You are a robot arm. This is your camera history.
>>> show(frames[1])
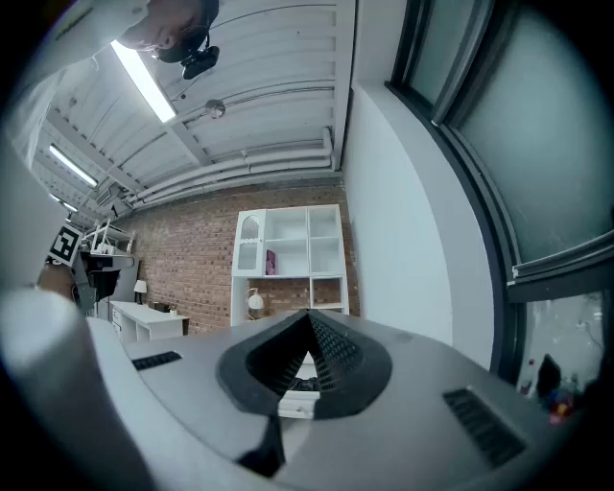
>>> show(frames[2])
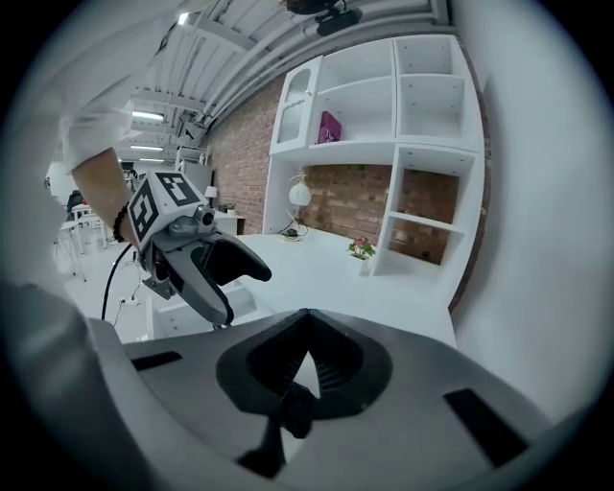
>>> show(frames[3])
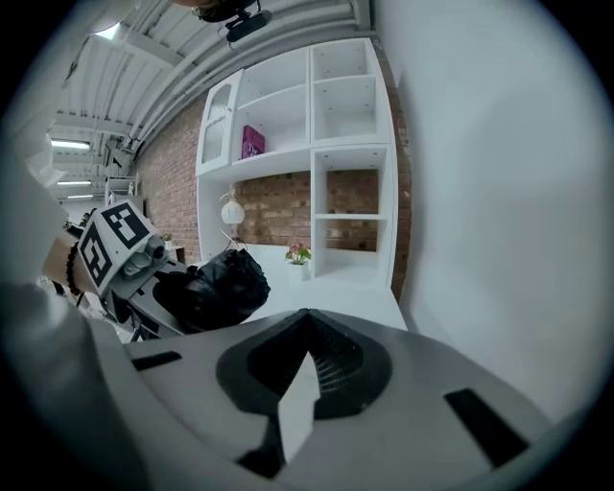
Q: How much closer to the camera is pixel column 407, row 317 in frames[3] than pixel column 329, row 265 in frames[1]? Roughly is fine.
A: 0.8 metres
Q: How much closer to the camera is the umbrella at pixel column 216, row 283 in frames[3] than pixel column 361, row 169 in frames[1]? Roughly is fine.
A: 1.0 metres
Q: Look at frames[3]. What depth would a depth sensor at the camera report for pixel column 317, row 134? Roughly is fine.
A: 0.5 metres
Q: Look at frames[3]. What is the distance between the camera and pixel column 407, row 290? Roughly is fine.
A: 0.7 metres
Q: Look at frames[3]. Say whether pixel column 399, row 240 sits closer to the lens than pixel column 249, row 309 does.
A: No
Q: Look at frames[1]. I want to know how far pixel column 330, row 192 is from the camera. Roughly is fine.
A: 1.8 metres
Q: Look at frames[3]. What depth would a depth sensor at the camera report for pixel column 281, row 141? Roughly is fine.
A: 0.8 metres
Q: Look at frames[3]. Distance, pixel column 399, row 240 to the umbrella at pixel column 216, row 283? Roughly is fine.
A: 0.9 metres
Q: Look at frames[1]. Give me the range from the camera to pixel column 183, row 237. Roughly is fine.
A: 1.8 metres
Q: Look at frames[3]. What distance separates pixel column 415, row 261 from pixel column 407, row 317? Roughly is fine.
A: 0.3 metres
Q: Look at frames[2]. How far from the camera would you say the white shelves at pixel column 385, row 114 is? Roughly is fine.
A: 0.6 metres
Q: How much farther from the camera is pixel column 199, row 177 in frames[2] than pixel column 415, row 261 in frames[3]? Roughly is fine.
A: 1.6 metres
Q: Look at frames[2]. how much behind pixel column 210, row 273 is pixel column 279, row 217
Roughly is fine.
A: 0.8 metres
